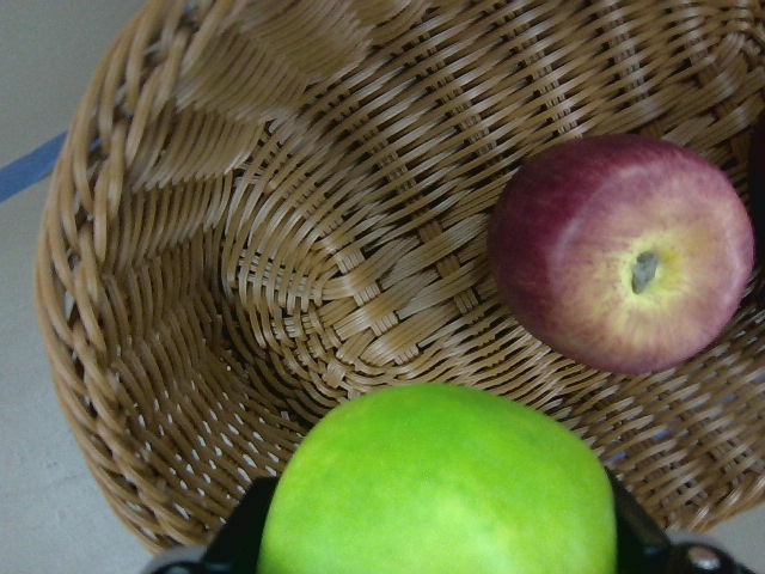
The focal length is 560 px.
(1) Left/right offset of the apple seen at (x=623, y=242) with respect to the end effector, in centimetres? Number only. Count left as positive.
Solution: -5.6
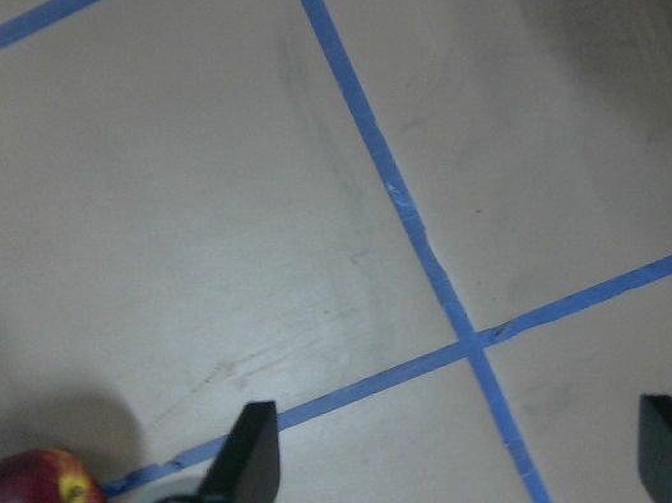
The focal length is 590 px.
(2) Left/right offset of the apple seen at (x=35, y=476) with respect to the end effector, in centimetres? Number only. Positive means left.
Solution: +20.2
